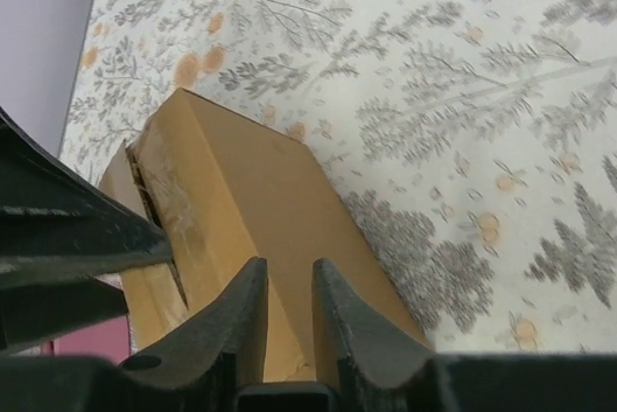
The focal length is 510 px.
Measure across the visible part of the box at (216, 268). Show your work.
Physical size ≈ 15.2 cm
Edge pixels: (131, 321), (338, 195)
Apparent size = sqrt((338 - 131)^2 + (321 - 195)^2) = 242 px
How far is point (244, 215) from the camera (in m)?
0.240
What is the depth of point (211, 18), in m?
0.493
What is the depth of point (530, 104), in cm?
27.9
